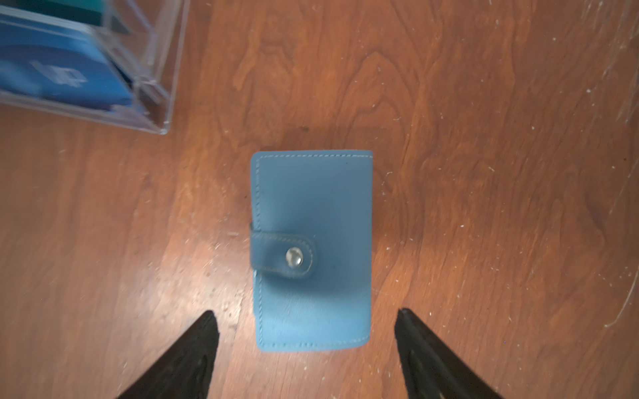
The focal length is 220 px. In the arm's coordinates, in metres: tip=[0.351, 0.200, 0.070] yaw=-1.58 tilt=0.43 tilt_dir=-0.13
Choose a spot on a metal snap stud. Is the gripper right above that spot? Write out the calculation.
Metal snap stud: pixel (294, 254)
Going straight down, the gripper lands at: (301, 292)
Offset right in the picture: about -0.004 m
Offset up in the picture: about 0.021 m
Picture right, in the arm's axes = (cos(yaw), sin(yaw)) = (cos(-1.58), sin(-1.58)) = (-0.009, -1.000)
Picture up, in the arm's axes = (-sin(yaw), cos(yaw)) = (1.000, -0.009)
Move = offset right * picture right + offset up * picture up = -0.004 * (-0.009, -1.000) + 0.021 * (1.000, -0.009) = (0.021, 0.004) m
Goal = tip + move = (0.351, 0.200) + (0.021, 0.004) = (0.372, 0.204) m
Distance to move = sqrt(0.021^2 + 0.004^2) = 0.021 m
Lined up (within 0.02 m)? 0.021 >= 0.02, so no
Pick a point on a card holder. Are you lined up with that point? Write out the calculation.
Card holder: pixel (311, 189)
Going straight down, the gripper lands at: (301, 292)
Offset right in the picture: about 0.006 m
Offset up in the picture: about 0.053 m
Picture right, in the arm's axes = (cos(yaw), sin(yaw)) = (cos(-1.58), sin(-1.58)) = (-0.009, -1.000)
Picture up, in the arm's axes = (-sin(yaw), cos(yaw)) = (1.000, -0.009)
Move = offset right * picture right + offset up * picture up = 0.006 * (-0.009, -1.000) + 0.053 * (1.000, -0.009) = (0.053, -0.006) m
Goal = tip + move = (0.351, 0.200) + (0.053, -0.006) = (0.404, 0.194) m
Distance to move = sqrt(0.053^2 + (-0.006)^2) = 0.053 m
Lined up (within 0.02 m)? 0.053 >= 0.02, so no
